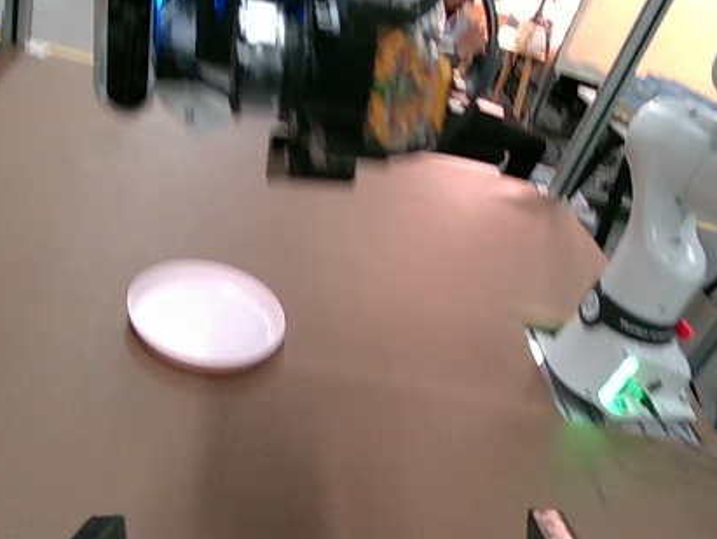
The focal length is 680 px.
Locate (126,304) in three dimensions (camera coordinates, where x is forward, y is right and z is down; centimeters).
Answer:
(82.6, -28.1, 4.2)

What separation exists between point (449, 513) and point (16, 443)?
1.409 feet

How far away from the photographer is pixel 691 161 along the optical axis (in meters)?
0.805

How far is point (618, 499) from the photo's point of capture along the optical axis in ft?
2.647

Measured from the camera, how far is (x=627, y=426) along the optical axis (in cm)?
94.0

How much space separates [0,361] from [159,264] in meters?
0.262

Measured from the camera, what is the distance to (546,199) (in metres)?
1.604

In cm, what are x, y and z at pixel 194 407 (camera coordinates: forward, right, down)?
(72.4, -17.4, 14.7)

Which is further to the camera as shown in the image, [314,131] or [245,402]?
[245,402]

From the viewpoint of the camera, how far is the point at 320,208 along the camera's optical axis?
1200 millimetres

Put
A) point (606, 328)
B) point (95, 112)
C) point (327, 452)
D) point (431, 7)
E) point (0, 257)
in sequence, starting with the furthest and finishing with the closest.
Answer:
1. point (95, 112)
2. point (606, 328)
3. point (0, 257)
4. point (327, 452)
5. point (431, 7)

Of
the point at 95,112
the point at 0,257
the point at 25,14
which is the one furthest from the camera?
the point at 25,14

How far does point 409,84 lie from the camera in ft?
1.058

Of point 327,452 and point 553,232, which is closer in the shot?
point 327,452

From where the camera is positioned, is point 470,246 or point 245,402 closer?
point 245,402

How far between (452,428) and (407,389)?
7.5 centimetres

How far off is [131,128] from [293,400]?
2.268 ft

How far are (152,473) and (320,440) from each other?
18.3cm

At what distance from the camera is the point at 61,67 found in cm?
136.4

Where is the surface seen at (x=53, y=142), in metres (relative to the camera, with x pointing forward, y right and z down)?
(1.103, -0.495, -0.207)

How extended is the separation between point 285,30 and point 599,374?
2.503 ft

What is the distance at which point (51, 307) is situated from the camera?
78.1cm

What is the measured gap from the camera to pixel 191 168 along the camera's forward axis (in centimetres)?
116.8
